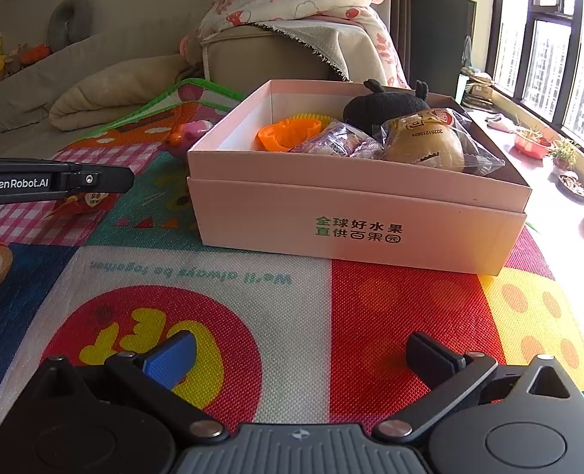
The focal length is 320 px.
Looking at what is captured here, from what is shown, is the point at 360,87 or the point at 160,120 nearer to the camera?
the point at 360,87

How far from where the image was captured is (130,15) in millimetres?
982

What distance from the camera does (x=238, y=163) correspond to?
6.66 inches

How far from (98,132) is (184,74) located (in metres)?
0.277

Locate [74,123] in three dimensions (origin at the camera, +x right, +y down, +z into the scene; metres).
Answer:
(-0.584, -0.316, 0.678)

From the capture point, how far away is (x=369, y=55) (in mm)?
388

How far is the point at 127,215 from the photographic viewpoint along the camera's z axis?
0.244 metres

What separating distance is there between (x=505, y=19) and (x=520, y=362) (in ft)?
12.193

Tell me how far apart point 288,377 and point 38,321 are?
0.556 ft

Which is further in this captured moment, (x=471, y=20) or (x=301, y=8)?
(x=471, y=20)

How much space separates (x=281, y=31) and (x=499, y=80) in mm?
3386

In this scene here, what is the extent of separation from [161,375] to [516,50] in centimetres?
356.1

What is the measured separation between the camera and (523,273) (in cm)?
18.8

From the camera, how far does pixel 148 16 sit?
99.6 cm

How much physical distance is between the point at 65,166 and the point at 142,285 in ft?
0.289

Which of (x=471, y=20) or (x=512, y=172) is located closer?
(x=512, y=172)

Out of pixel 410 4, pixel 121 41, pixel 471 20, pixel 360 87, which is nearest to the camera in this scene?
pixel 360 87

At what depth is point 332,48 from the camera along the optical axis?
355 millimetres

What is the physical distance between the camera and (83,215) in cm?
24.9

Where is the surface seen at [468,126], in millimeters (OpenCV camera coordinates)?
(144, -94, 225)

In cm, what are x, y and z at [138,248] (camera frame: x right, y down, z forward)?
(-11.0, 0.7, 21.1)

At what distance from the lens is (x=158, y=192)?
0.888 ft

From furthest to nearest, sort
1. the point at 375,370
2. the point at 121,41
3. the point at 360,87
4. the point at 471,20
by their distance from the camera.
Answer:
the point at 471,20
the point at 121,41
the point at 360,87
the point at 375,370
